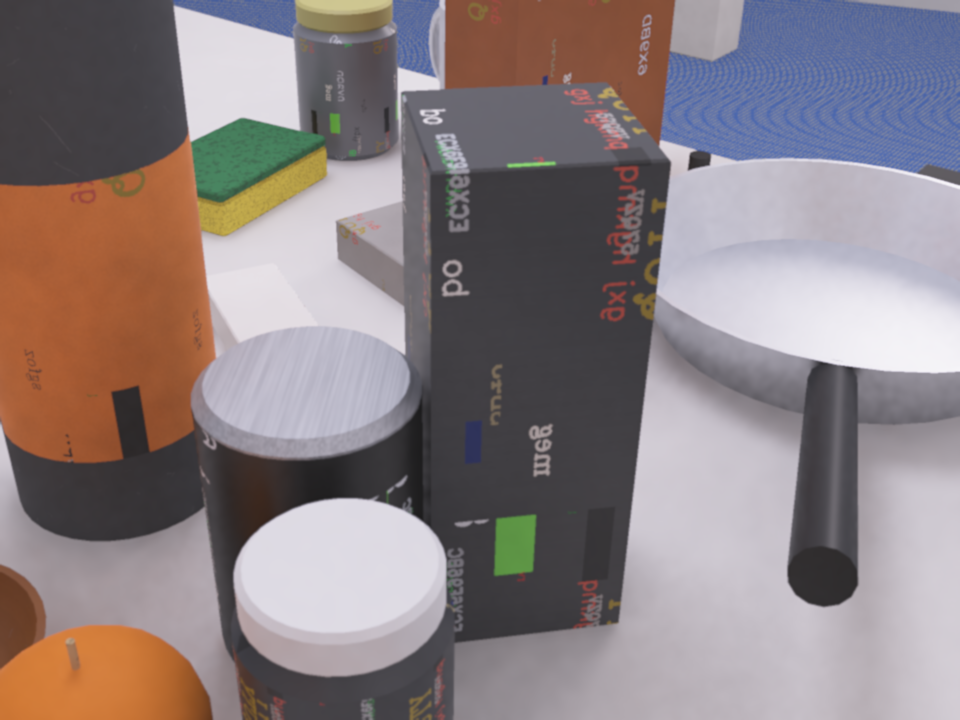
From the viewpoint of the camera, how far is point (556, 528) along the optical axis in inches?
15.92

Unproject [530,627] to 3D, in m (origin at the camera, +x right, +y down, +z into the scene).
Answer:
(0.019, 0.098, 0.428)

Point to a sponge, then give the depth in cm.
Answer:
(252, 171), 71.6 cm

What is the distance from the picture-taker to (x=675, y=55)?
309.4 centimetres

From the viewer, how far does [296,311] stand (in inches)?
23.15

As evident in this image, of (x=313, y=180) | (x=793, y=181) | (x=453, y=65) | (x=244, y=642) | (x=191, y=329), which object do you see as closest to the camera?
(x=244, y=642)

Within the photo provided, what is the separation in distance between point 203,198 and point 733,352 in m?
0.335

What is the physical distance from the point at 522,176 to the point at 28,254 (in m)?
0.182

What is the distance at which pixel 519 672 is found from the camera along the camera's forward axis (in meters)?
0.415

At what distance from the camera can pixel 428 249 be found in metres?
0.342

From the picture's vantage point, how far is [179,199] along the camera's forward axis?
423mm

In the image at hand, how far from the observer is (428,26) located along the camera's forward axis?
10.740ft

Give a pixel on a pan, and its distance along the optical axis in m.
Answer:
(823, 297), 0.646 m

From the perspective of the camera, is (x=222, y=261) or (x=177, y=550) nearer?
(x=177, y=550)

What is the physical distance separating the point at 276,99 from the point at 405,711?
0.689m

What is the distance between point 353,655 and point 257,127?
55.5 cm

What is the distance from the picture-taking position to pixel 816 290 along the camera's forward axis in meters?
0.653

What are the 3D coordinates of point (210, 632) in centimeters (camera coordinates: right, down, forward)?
(-9.9, 10.0, 42.9)
